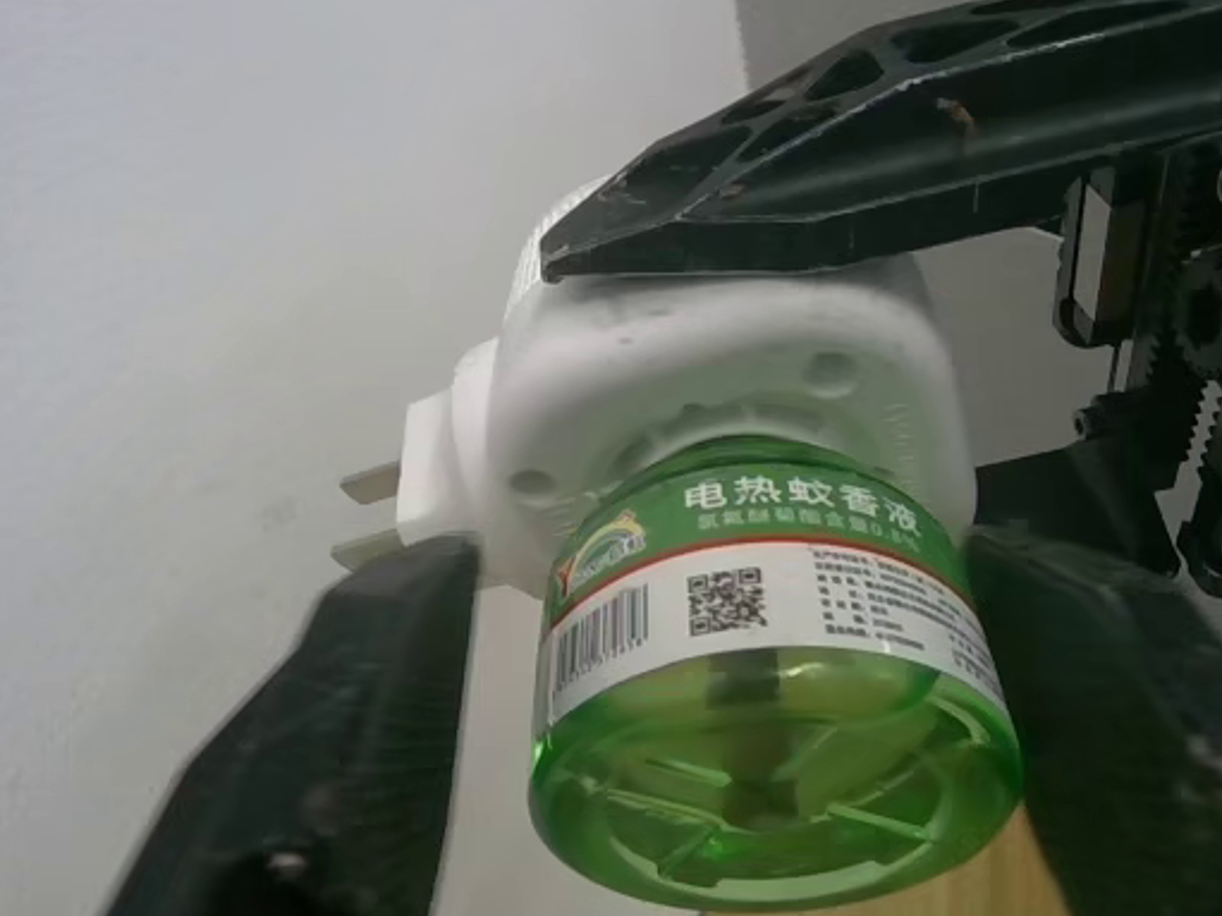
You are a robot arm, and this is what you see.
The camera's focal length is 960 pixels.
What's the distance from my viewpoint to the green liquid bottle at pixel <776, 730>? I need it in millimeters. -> 73 millimeters
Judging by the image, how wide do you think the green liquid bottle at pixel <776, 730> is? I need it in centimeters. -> 3.7 centimeters
